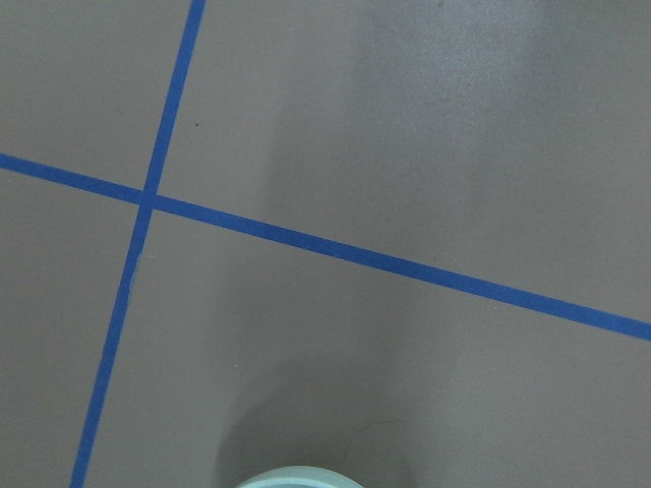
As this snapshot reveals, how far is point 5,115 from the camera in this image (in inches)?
13.04

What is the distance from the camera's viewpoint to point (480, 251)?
291mm

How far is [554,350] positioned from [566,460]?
2.64 inches

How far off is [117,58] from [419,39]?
0.20 meters

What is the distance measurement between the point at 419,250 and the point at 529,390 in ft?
0.35

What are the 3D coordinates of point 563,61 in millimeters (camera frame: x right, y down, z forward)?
(144, -110, 285)

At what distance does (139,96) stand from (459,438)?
30.6 centimetres

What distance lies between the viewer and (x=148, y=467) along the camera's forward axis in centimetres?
31.8

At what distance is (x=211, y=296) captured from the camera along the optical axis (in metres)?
0.31

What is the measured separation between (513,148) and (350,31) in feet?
0.42

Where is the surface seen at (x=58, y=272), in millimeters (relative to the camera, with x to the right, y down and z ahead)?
(-186, 21, 326)

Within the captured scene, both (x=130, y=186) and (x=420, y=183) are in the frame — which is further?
(x=130, y=186)

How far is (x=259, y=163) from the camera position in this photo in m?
0.31

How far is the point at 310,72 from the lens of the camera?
0.30m

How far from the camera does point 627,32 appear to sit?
0.919 ft

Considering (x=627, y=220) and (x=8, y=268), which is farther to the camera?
(x=8, y=268)

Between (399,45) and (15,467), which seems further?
(15,467)

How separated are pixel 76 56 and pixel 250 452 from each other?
0.29 meters

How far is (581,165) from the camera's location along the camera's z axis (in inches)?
11.15

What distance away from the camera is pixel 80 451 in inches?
12.76

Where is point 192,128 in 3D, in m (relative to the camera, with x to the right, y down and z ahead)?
(-0.089, -0.076, 0.314)
